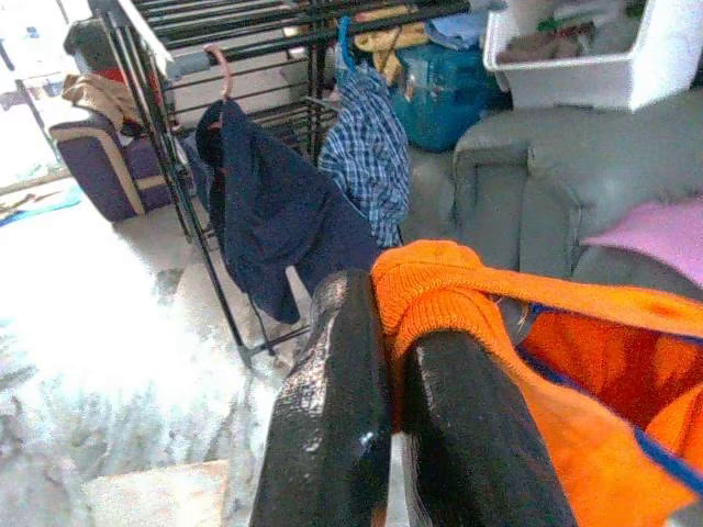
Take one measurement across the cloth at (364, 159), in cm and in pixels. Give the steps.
Physical size ~ 21.8 cm
Edges: (364, 67), (364, 214)
Apparent size = 214 - 67 = 147 px
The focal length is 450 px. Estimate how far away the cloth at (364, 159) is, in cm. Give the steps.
Distance = focal length * physical size / apparent size = 450 * 21.8 / 147 = 66.7 cm
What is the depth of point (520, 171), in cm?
92.9
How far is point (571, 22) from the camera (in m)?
1.000
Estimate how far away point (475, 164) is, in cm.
101.8
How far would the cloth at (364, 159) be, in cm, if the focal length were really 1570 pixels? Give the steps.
Distance = focal length * physical size / apparent size = 1570 * 21.8 / 147 = 232.8 cm
